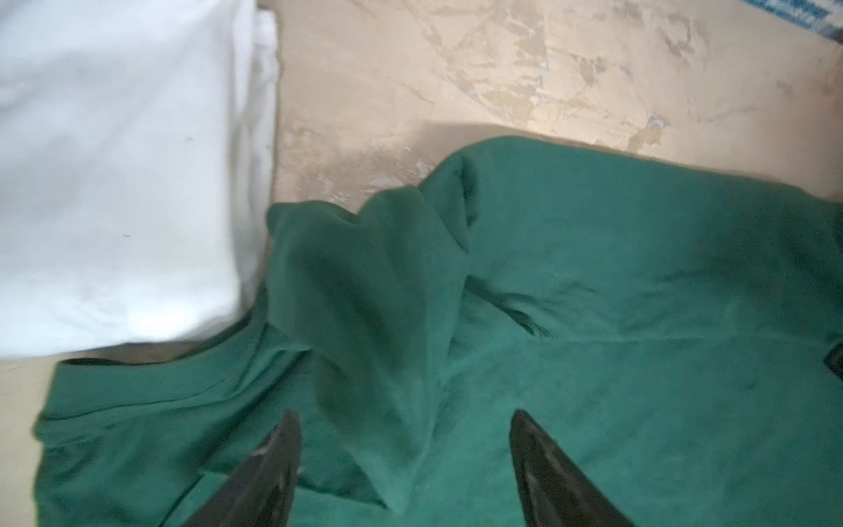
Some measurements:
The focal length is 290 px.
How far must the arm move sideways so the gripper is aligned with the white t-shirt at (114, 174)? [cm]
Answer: Left by 13.5 cm.
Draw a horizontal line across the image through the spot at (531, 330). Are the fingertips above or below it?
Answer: Below.
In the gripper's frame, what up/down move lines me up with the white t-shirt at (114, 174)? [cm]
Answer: Up by 5.7 cm.
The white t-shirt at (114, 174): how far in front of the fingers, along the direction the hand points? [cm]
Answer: 8.0 cm.
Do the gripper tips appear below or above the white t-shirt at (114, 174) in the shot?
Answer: Below.
